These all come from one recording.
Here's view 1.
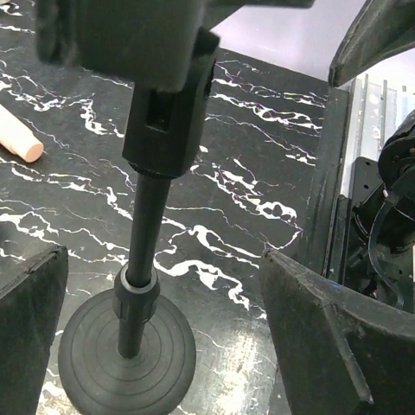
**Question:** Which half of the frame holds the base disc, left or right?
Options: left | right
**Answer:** left

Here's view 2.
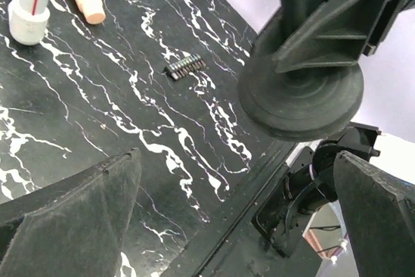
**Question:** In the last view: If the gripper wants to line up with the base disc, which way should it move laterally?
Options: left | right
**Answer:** right

